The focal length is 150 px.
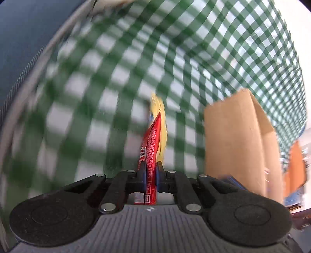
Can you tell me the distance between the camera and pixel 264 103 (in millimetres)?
550

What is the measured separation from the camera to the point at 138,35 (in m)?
0.304

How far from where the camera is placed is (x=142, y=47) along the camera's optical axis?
296 millimetres

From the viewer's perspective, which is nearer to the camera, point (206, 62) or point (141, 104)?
point (141, 104)

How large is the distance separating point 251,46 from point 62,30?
1.828ft

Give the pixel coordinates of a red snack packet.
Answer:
(152,144)

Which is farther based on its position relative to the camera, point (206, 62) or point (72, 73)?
point (206, 62)

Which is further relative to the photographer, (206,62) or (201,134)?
(206,62)

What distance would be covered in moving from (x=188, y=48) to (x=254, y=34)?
10.56 inches

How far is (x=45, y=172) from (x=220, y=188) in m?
0.157

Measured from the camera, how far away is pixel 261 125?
1.188 ft

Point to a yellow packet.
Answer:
(162,124)

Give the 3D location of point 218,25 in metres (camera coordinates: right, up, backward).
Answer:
(0.196, 0.307, -0.306)

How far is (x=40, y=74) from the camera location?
138 mm

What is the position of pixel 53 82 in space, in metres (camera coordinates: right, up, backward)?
(-0.135, 0.066, -0.157)

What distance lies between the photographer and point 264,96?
1.735 feet

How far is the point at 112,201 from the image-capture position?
6.5 centimetres

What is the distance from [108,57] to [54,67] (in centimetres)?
10.1

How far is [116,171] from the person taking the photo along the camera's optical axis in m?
0.181
